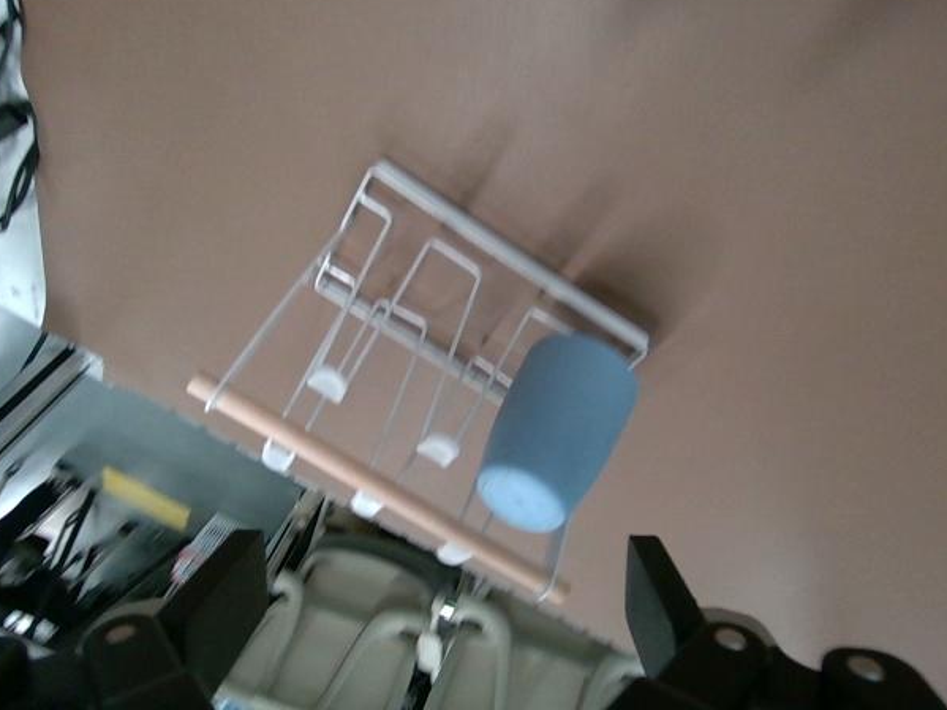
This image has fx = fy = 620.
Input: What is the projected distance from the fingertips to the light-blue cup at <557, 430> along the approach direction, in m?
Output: Approximately 0.167 m.
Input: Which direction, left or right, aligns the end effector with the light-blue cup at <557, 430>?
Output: Right, no doubt.
